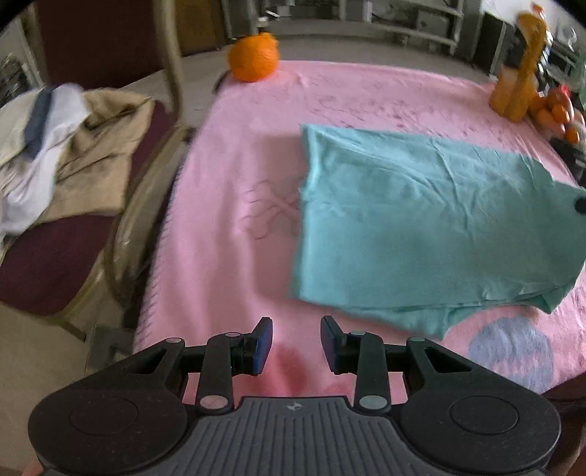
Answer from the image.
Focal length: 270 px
> From where the camera is, is point 190,316 the more distant one compared to point 367,452? Return a boolean.
True
> 200 millimetres — is point 464,365 closer than that to the camera? Return a boolean.
True
> Between point 190,316 and point 464,365, how far is it?
~199 millimetres.
